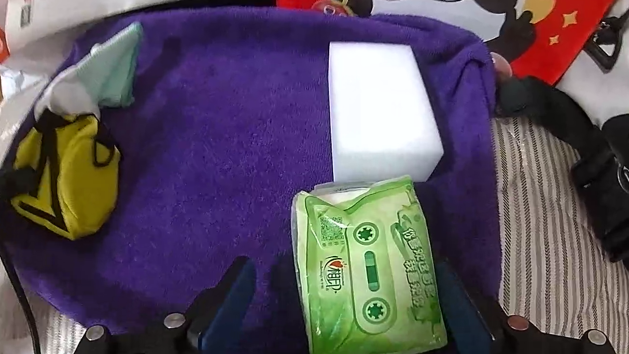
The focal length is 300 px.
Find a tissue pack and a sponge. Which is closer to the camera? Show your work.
Tissue pack: pixel (370, 276), depth ≈ 10.6 cm
Sponge: pixel (382, 111), depth ≈ 13.7 cm
Comparison: 10.6 < 13.7
Answer: tissue pack
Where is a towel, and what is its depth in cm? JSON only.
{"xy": [215, 145], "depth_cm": 15.9}
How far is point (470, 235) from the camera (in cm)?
11.7
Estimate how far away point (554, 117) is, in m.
0.18
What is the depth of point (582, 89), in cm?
16.0
